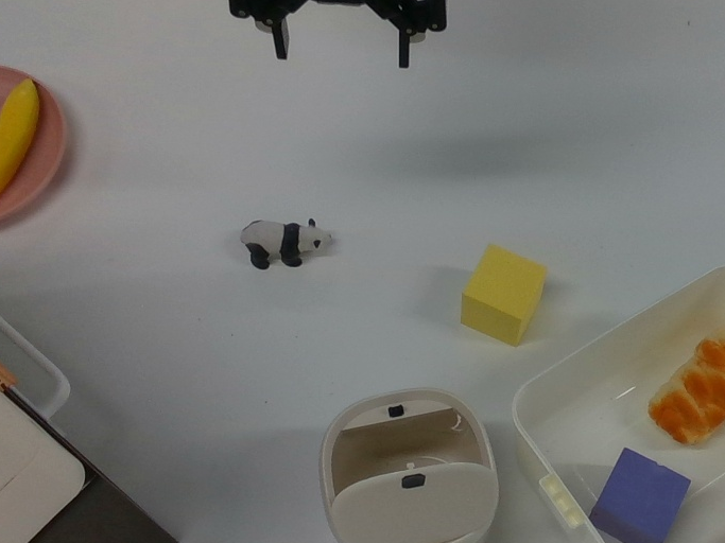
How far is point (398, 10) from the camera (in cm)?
65.6
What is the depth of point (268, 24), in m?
0.67
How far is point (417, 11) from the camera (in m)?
0.67
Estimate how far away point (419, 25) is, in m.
0.67
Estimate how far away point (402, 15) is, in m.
0.66
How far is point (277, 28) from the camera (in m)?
0.67
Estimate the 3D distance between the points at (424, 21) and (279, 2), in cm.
10.0
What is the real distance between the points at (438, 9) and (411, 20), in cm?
2.6
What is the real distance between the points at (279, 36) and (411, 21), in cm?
9.7
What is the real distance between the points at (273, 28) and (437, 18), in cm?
11.8
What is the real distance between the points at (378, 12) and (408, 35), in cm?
3.5
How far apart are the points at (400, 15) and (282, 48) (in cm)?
9.7
